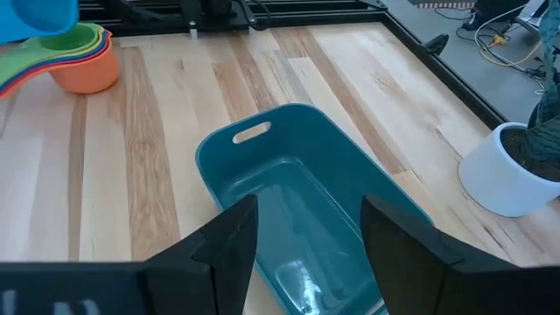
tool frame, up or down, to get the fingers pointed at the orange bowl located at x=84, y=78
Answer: up
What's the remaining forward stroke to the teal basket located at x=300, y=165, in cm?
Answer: 23.5
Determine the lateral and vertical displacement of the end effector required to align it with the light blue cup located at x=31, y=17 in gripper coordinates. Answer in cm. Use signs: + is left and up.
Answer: [28.8, 9.2]
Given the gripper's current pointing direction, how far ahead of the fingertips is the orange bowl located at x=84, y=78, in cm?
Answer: 28.9
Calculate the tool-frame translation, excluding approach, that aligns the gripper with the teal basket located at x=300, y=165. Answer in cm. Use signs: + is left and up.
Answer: [-1.0, -7.6]
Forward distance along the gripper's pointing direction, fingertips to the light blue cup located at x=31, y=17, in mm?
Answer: 248
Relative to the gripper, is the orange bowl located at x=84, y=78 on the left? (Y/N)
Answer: Y.
